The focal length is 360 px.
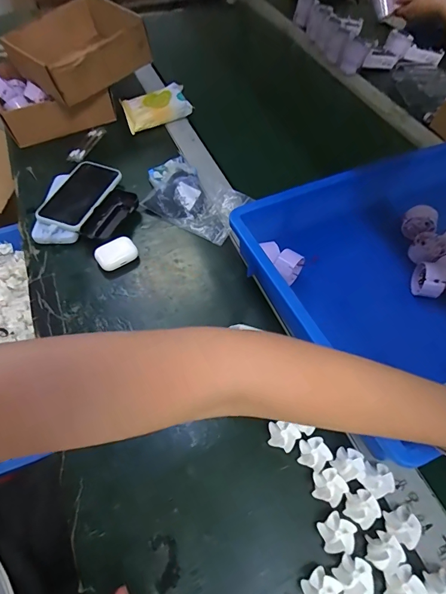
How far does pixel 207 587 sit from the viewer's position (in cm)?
31.8

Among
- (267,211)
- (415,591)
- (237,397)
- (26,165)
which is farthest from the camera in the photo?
(26,165)

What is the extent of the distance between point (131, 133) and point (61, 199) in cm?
23.4

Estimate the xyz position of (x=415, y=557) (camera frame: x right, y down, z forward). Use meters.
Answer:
(0.178, 0.241, 0.321)

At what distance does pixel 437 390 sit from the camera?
27.6 cm

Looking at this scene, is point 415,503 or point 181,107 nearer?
point 415,503

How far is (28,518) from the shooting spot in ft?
1.488

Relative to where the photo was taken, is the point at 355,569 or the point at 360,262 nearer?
the point at 355,569

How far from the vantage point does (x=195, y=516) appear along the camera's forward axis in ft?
1.147

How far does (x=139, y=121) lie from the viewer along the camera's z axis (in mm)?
734

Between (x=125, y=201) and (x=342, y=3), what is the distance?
1.164 metres

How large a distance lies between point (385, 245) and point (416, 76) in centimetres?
52.7

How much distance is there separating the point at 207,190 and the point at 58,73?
0.323 m

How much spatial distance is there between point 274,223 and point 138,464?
356 mm

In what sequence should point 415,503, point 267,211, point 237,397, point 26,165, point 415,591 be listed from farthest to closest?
point 26,165 → point 267,211 → point 415,503 → point 415,591 → point 237,397

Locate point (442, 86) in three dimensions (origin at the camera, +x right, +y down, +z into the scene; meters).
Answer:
(0.475, -0.454, 0.809)

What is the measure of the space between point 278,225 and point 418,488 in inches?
14.18

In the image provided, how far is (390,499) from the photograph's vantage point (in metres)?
0.357

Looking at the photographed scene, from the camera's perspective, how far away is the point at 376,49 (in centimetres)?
90.8

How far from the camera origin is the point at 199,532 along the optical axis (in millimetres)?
341

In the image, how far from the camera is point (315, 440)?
14.89 inches

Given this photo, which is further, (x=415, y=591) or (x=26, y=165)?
(x=26, y=165)

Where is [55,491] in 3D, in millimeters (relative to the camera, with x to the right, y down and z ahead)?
(-220, 256, 460)
